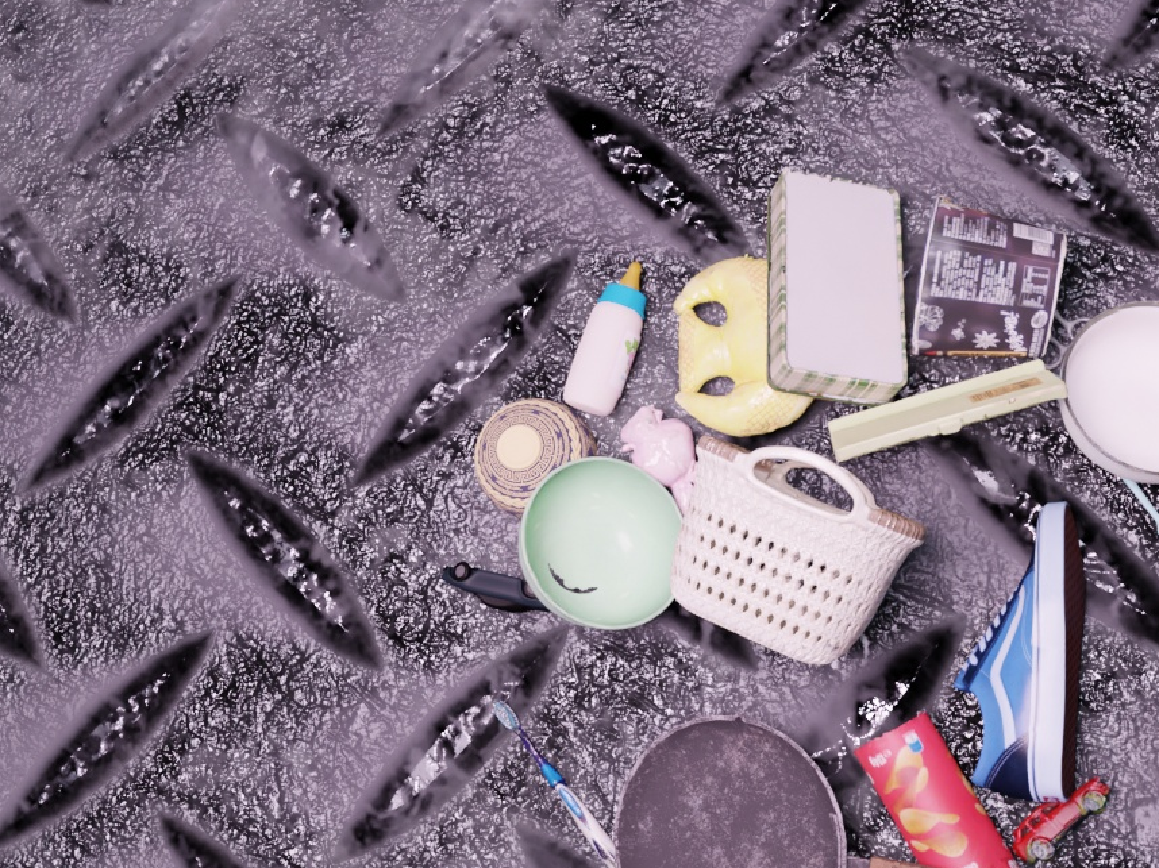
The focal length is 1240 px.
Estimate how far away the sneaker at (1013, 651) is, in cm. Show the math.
Edge pixels: (1050, 502), (1031, 801)
Real span parallel to the image plane ≈ 24.2 cm
Span in the image = √((1050 − 1031)² + (801 − 502)²) = 300 px
Distance = focal length × real span ÷ span in the image = 1240 × 24.2 ÷ 300 = 100.0 cm
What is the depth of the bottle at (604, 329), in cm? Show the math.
Edge pixels: (638, 261), (584, 412)
Real span parallel to the image plane ≈ 14.7 cm
Span in the image = √((638 − 584)² + (412 − 261)²) = 160 px
Distance = focal length × real span ÷ span in the image = 1240 × 14.7 ÷ 160 = 113.9 cm
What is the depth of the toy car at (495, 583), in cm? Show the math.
Edge pixels: (442, 578), (548, 608)
Real span parallel to the image plane ≈ 9.8 cm
Span in the image = √((548 − 442)² + (608 − 578)²) = 110 px
Distance = focal length × real span ÷ span in the image = 1240 × 9.8 ÷ 110 = 110.5 cm
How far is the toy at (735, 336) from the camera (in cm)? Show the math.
Edge pixels: (743, 256), (743, 436)
Real span parallel to the image plane ≈ 16.0 cm
Span in the image = 436 − 256 = 180 px
Distance = focal length × real span ÷ span in the image = 1240 × 16.0 ÷ 180 = 110.2 cm
